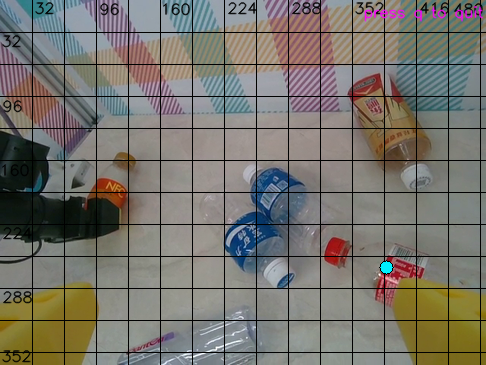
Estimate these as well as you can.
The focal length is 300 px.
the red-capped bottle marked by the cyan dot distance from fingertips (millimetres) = 234
